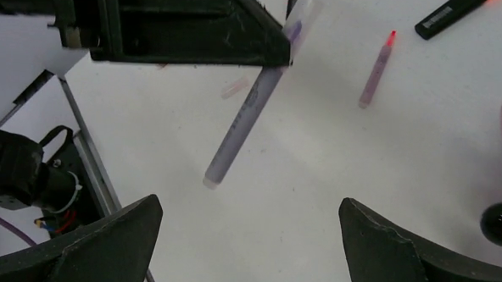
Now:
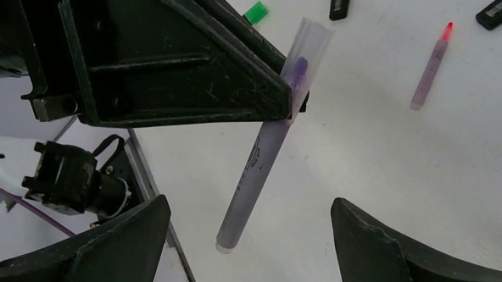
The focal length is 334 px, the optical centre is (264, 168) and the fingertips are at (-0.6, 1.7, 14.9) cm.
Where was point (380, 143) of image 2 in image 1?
[331, 138]
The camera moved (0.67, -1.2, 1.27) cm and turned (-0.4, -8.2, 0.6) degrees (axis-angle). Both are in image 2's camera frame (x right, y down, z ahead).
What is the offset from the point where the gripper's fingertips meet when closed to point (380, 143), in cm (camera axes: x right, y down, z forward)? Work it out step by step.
In image 1: (331, 138)
Lens distortion: small
Without the rotation = (331, 138) rotated by (0.4, 8.2, -0.6) degrees = (382, 133)
Parallax in y = 133 − 143 = -10 px
Pixels from centre = 133 − 168 = -35 px
Depth = (focal length × move down − pixels from centre × move ahead) ÷ parallax = (334 × (-1.2) − (-35) × 1.27) ÷ (-10) = (-400.8 − (-44.45)) ÷ (-10) = -356.35 ÷ (-10) = 35.6 cm
Right of the camera = (x − centre x) × depth ÷ focal length = (380 − 264) × 35.6 ÷ 334 = 12.4 cm
Down from the camera = (y − centre y) × depth ÷ focal length = (143 − 168) × 35.6 ÷ 334 = -2.7 cm
Offset = (right, down, depth) − fingertips = (12.4, -2.7, 35.6) − (-0.6, 1.7, 14.9) = (13.0, -4.4, 20.7) cm
Between the fingers? no
